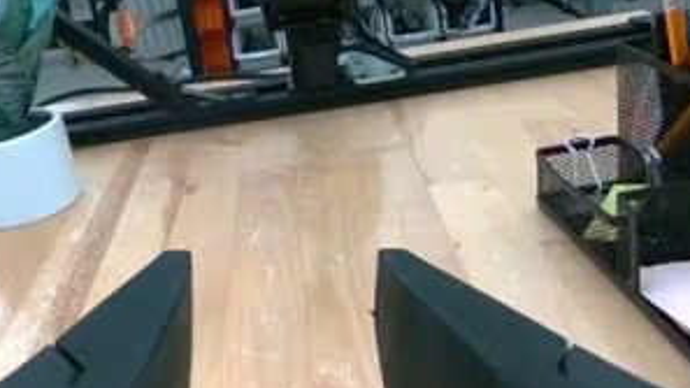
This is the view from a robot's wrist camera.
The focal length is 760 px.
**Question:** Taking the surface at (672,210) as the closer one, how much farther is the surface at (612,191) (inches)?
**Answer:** 2.5

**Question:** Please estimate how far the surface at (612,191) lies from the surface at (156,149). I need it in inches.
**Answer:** 16.3

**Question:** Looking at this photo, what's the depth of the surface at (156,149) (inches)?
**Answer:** 27.9

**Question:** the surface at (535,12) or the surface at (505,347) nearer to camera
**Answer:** surface at (505,347)

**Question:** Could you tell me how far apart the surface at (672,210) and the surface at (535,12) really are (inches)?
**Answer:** 147.1

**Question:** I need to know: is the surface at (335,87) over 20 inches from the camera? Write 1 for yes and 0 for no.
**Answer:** 1

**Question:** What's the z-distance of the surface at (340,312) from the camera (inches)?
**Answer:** 16.8

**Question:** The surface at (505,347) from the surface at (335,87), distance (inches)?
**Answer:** 26.9

